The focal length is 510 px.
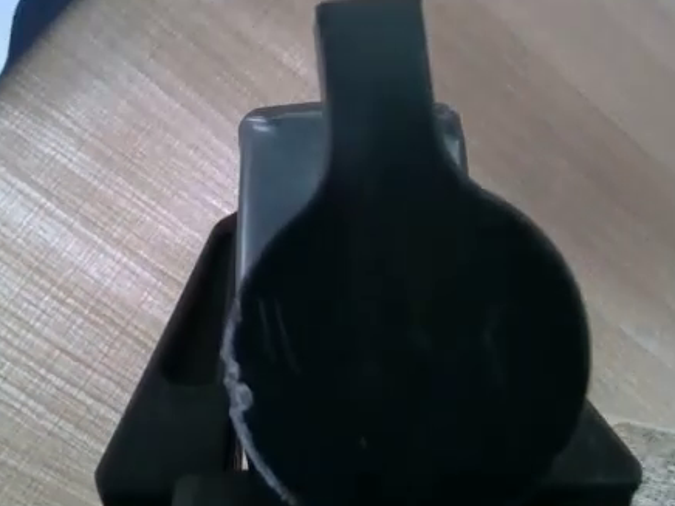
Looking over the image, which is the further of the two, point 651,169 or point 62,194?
point 651,169

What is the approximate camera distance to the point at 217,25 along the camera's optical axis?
0.234 metres

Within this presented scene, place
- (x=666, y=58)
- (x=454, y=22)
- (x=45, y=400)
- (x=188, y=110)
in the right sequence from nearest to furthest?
(x=45, y=400) < (x=188, y=110) < (x=454, y=22) < (x=666, y=58)

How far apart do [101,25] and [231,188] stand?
91mm

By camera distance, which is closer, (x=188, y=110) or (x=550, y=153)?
(x=188, y=110)

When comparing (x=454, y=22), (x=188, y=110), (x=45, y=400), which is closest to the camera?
(x=45, y=400)

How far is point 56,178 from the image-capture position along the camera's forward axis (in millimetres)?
198

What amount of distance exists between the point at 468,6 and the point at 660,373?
0.240m

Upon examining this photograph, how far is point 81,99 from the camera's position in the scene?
206 millimetres

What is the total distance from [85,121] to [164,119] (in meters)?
0.033

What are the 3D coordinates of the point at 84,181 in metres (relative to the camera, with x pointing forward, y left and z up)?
(0.202, 0.106, 0.030)

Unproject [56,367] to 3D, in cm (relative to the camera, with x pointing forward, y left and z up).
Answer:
(19.0, 11.2, -4.6)

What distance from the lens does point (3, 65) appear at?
184 mm

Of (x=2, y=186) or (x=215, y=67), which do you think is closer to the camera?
(x=2, y=186)

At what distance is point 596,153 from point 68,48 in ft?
0.958

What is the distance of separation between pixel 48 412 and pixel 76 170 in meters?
0.099

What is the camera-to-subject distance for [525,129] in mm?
299

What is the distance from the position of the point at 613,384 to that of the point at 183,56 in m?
0.288

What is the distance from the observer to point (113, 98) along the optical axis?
0.693ft

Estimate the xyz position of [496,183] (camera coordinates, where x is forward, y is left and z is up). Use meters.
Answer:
(0.285, -0.085, 0.038)

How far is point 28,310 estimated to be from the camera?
188mm

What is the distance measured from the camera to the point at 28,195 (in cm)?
19.3

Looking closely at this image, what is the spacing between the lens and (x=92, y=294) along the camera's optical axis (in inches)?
7.81
